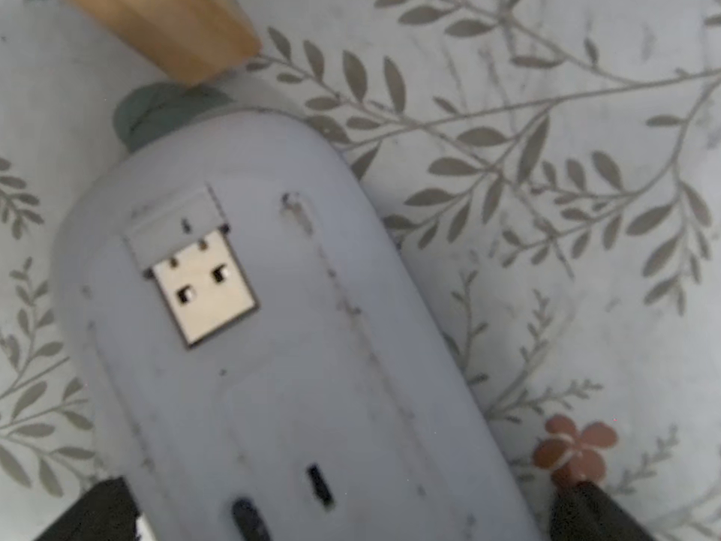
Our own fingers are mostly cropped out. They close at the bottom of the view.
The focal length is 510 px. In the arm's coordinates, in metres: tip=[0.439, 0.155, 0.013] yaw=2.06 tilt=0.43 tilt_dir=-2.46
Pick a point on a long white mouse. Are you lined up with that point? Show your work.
Long white mouse: at (293, 433)
Going straight down, the gripper lands at: (352, 508)
Error right in the picture ≈ -0.007 m
Error up in the picture ≈ 0.024 m
Picture right, in the arm's axes = (cos(yaw), sin(yaw)) = (cos(2.06), sin(2.06)) = (-0.470, 0.883)
Picture up, in the arm's axes = (-sin(yaw), cos(yaw)) = (-0.883, -0.470)
Move = error right × picture right + error up × picture up = -0.007 × (-0.470, 0.883) + 0.024 × (-0.883, -0.470) = (-0.018, -0.017) m
Target = tip + move = (0.439, 0.155) + (-0.018, -0.017) = (0.421, 0.138) m
Distance to move = √((-0.018)² + (-0.017)²) = 0.025 m
Lined up (within 0.02 m)? 0.025 ≥ 0.02, so no
